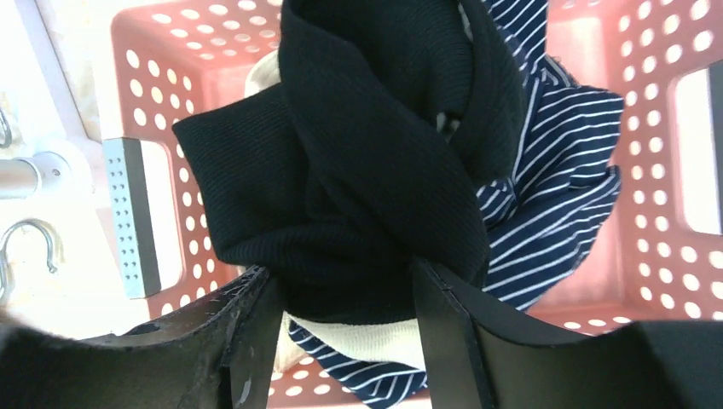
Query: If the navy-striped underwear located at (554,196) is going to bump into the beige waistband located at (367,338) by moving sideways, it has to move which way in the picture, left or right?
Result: Left
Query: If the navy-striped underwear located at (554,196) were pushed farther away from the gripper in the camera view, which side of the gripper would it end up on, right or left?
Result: Right
